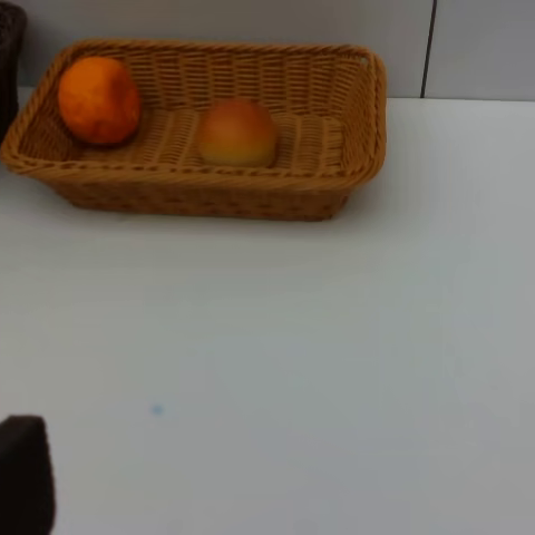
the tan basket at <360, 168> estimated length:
293 mm
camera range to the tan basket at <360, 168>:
487 mm
